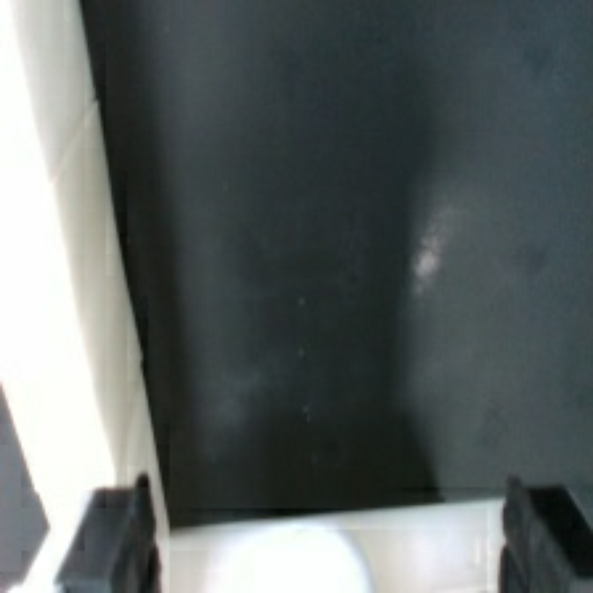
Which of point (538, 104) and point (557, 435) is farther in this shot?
point (557, 435)

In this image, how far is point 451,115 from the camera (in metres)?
0.118

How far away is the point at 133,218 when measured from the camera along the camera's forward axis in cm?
12.4

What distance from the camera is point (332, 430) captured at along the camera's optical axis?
15.7 cm

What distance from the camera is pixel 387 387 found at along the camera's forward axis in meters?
0.151

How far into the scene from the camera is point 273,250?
0.424ft

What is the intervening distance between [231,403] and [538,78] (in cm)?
11.1

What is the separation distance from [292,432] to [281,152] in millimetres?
64

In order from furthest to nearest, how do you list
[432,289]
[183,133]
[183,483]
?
[183,483] > [432,289] > [183,133]

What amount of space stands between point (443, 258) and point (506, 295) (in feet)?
0.081

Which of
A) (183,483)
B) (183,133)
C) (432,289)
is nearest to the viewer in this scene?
(183,133)

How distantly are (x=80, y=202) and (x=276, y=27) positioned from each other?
0.052 metres

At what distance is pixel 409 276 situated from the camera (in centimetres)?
13.5

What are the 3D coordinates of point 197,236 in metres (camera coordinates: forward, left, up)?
(0.127, 0.031, 0.009)

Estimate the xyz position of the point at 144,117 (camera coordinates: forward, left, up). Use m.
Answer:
(0.114, 0.042, 0.027)

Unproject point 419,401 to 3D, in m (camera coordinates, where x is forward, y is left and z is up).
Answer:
(0.154, -0.044, -0.023)

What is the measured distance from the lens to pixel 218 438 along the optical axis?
0.155 meters

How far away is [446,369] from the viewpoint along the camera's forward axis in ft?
0.489

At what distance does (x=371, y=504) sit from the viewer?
156 millimetres

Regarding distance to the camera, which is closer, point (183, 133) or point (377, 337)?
point (183, 133)

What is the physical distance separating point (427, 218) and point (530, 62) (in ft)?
0.117

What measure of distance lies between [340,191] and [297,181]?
13 mm
